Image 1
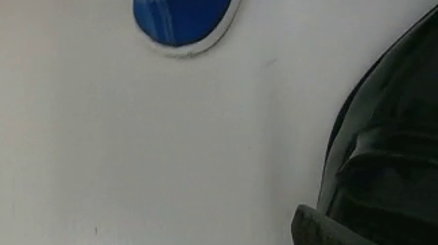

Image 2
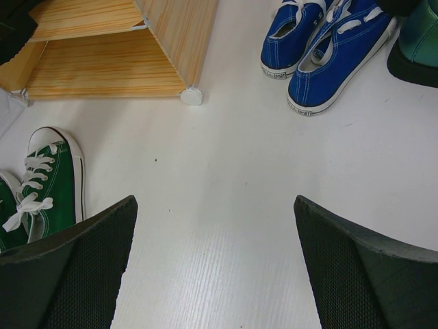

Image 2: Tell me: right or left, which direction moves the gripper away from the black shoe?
Right
